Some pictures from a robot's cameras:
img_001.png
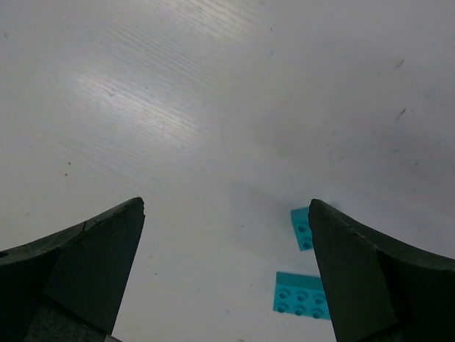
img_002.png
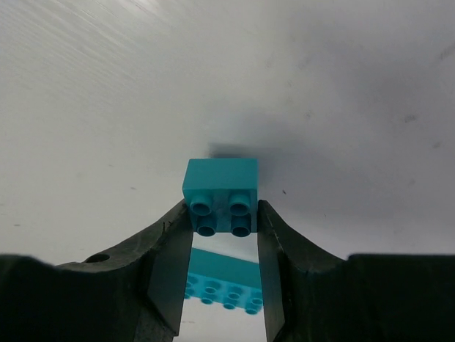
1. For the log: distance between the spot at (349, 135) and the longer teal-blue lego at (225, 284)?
124 mm
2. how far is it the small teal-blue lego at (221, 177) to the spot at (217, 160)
11 mm
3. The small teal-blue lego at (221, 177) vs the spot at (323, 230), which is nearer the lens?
the small teal-blue lego at (221, 177)
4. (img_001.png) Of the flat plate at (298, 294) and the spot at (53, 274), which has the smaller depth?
the spot at (53, 274)
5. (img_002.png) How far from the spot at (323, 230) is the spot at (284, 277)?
119 mm
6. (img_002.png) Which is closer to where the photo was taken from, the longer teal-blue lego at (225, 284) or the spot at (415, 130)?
the spot at (415, 130)
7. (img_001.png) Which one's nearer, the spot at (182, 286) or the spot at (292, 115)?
the spot at (292, 115)
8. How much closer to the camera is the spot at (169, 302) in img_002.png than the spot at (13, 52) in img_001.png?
168 mm
